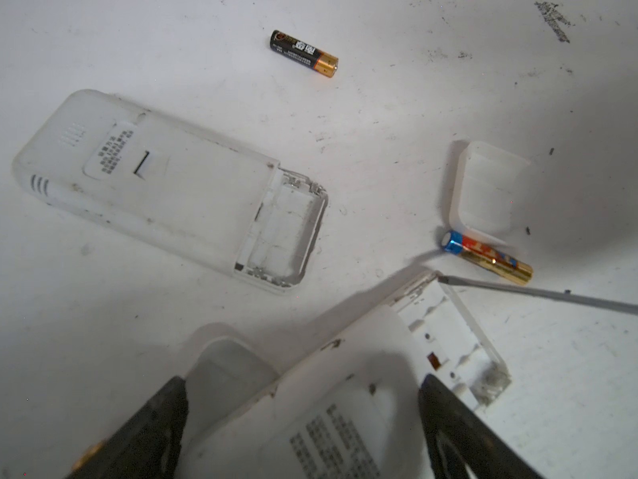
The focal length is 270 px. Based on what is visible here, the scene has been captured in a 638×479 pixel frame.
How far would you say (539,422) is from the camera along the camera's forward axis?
12.4cm

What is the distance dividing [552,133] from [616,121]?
5.8cm

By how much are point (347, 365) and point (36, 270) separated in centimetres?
13.3

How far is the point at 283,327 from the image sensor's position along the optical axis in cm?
11.6

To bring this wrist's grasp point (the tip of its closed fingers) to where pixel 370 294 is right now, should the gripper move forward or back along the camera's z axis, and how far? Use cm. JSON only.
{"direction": "forward", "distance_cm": 3.3}

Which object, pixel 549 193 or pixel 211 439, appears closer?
pixel 211 439

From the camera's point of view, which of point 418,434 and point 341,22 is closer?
point 418,434

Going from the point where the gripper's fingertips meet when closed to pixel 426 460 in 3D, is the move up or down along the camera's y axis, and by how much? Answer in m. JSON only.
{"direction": "down", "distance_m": 0.022}

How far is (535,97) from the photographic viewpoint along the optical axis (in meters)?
0.194

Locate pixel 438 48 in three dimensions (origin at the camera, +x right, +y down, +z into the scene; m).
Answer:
(0.083, -0.127, 0.194)

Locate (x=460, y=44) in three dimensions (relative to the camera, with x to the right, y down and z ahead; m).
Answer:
(0.102, -0.132, 0.200)

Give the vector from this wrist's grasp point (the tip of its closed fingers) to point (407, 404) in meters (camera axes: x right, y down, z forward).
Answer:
(0.039, 0.007, 0.007)

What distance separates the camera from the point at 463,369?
12.3 cm

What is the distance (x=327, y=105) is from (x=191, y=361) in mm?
143

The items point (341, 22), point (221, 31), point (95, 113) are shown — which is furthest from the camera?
point (341, 22)

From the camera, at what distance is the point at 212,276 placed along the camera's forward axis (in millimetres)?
117

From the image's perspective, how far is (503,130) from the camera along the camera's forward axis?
0.584 feet

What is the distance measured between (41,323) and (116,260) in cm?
3.3

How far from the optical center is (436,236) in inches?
5.66

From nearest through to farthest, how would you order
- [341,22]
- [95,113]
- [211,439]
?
[211,439]
[95,113]
[341,22]

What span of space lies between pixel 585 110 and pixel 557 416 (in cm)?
19.0

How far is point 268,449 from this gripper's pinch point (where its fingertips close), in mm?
19

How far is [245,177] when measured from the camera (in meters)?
0.118

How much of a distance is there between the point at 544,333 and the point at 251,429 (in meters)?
0.140

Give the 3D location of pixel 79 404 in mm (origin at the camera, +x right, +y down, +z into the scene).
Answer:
(-89, 57, 94)

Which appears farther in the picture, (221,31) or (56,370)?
(221,31)

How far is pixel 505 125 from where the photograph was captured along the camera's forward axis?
0.180m
